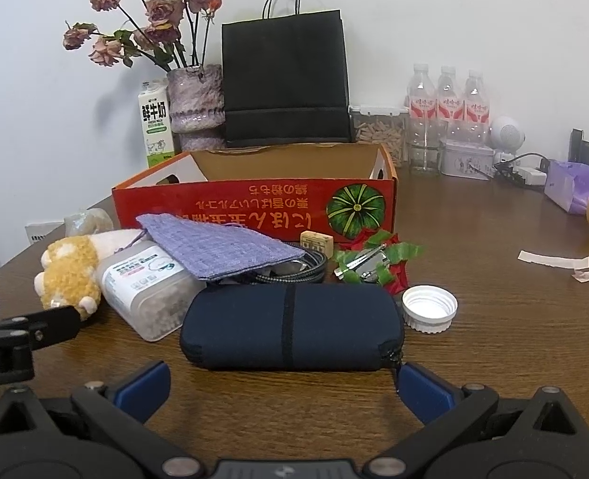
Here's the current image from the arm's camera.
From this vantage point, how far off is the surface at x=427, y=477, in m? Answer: Approximately 0.047m.
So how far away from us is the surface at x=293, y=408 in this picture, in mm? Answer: Approximately 181mm.
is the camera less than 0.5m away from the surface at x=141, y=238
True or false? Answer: True.
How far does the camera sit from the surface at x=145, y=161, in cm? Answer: Approximately 91.6cm.
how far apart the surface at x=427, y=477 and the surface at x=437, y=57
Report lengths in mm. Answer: Approximately 818mm.
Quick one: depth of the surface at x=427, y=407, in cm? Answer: Approximately 10.2cm.
